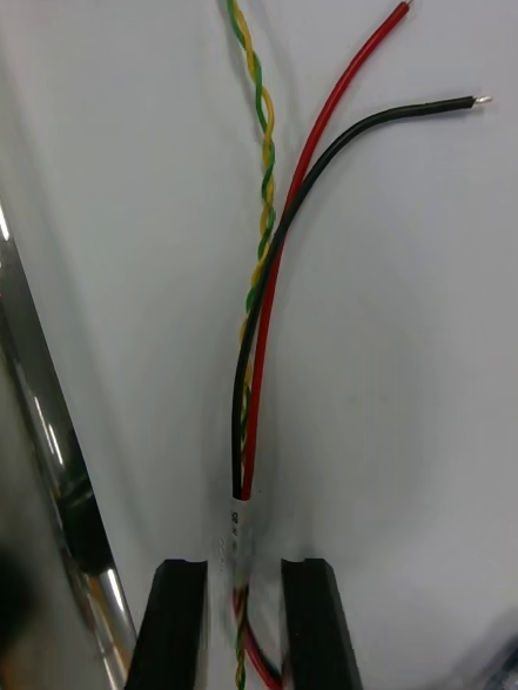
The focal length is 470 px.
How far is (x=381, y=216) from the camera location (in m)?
0.09

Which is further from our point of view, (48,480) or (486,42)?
(48,480)

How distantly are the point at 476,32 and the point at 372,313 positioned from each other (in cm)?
5.3

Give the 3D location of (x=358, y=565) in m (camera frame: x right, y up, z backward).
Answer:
(0.023, -0.051, -0.107)

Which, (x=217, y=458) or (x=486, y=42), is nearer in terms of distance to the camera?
(x=486, y=42)

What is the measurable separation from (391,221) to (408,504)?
6.1cm

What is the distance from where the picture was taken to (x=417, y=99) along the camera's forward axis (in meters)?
0.09

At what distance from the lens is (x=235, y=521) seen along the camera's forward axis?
0.351 ft

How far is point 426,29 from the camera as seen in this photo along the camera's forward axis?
83 mm

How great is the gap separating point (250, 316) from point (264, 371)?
0.01 m

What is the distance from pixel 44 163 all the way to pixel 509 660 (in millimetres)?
152

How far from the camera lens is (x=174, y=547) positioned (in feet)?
0.36

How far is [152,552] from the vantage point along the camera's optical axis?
111 mm

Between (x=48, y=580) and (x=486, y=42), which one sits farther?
(x=48, y=580)

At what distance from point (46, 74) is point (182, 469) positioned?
0.287ft

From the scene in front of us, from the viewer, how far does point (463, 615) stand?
107 millimetres

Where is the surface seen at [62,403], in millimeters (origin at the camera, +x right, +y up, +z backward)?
(-45, -13, -105)

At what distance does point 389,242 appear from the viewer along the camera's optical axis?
92 millimetres

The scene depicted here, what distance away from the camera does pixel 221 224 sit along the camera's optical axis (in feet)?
0.31

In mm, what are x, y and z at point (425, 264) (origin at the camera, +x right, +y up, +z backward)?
(33, 16, -92)

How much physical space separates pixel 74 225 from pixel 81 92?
0.03 meters
